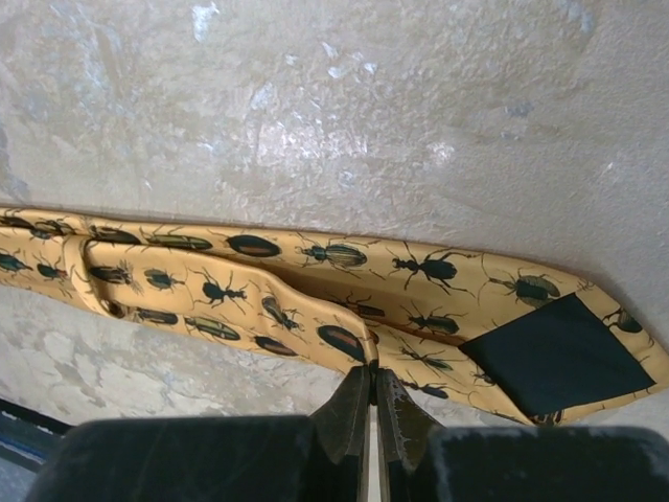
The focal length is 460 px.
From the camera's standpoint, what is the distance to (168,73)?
0.157 m

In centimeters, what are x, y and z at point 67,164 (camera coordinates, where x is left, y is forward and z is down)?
(11.4, 20.6, -3.7)

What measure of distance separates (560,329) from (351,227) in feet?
0.258

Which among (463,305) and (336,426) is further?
(463,305)

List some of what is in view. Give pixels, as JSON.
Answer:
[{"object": "tie", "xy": [244, 293]}]

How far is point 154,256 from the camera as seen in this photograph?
205mm

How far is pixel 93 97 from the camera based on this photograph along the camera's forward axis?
17.7cm

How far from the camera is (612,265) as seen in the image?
0.127 metres

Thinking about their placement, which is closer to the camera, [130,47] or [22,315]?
[130,47]

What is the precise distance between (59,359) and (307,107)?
0.297 meters

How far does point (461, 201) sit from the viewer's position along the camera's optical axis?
0.137 meters

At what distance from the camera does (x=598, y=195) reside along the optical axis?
0.118 metres

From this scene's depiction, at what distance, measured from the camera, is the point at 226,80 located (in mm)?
148

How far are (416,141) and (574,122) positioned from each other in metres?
0.043

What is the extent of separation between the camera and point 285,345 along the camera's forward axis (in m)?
0.204

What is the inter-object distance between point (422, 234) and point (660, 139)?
7.2 centimetres

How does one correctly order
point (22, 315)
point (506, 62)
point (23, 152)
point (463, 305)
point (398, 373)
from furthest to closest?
point (22, 315)
point (23, 152)
point (398, 373)
point (463, 305)
point (506, 62)

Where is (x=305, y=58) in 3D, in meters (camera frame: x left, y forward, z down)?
(0.008, 0.133, -0.056)
